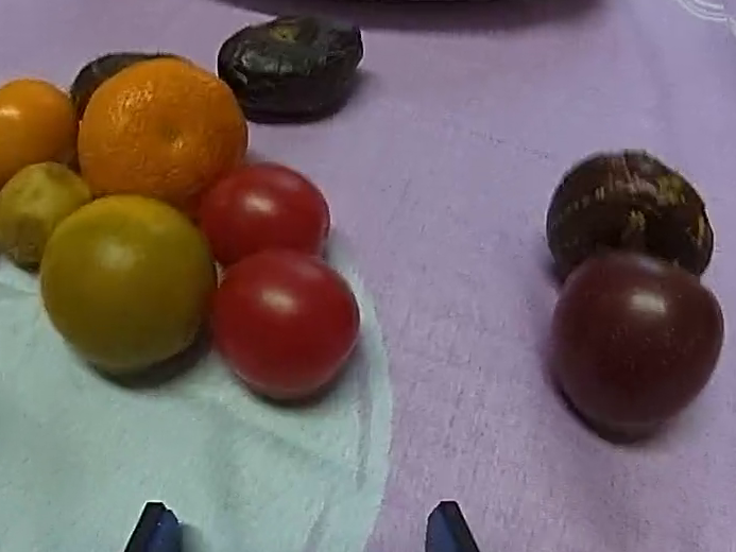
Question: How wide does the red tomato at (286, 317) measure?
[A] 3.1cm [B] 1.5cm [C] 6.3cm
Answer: [A] 3.1cm

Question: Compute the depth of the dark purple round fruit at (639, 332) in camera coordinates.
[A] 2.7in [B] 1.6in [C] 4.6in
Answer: [C] 4.6in

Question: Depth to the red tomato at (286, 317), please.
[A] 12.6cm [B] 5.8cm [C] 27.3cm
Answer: [A] 12.6cm

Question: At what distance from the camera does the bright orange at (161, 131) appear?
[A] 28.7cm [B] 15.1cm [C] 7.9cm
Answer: [B] 15.1cm

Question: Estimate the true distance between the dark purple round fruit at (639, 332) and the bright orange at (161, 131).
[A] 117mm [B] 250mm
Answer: [A] 117mm

